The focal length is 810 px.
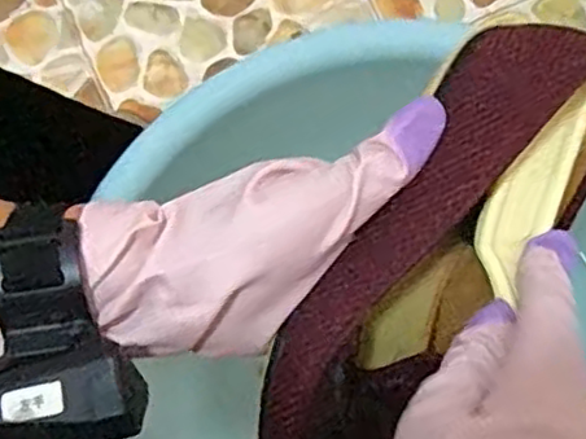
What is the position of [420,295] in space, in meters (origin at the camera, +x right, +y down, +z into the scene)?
(0.058, 0.035, 0.363)

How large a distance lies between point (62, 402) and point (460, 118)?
19.0cm

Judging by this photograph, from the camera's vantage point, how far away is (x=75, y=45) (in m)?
0.885

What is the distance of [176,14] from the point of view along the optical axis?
897mm

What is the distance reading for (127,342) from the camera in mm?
320

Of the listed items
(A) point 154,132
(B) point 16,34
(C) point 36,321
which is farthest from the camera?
(B) point 16,34

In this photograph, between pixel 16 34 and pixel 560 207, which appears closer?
pixel 560 207

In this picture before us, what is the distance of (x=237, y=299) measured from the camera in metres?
0.317

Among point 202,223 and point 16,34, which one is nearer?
point 202,223

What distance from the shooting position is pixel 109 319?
31.6 cm

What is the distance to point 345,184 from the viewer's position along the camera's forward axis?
0.319m

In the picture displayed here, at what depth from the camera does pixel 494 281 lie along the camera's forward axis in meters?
0.334

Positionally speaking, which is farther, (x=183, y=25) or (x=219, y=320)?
(x=183, y=25)

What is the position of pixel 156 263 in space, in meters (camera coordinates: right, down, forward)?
(-0.052, 0.017, 0.308)

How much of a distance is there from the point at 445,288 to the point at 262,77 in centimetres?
21.9

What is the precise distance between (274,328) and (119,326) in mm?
62

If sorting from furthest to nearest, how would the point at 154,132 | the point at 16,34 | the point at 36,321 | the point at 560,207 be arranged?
the point at 16,34 > the point at 154,132 > the point at 560,207 > the point at 36,321

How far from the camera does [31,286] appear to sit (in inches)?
11.88

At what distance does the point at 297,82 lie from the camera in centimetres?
52.8

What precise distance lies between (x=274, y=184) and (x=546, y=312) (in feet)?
0.378

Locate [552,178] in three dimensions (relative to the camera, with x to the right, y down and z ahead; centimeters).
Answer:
(10.9, -1.7, 33.6)

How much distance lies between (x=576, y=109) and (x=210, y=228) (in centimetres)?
15.7

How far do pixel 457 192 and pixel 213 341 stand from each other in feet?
0.379
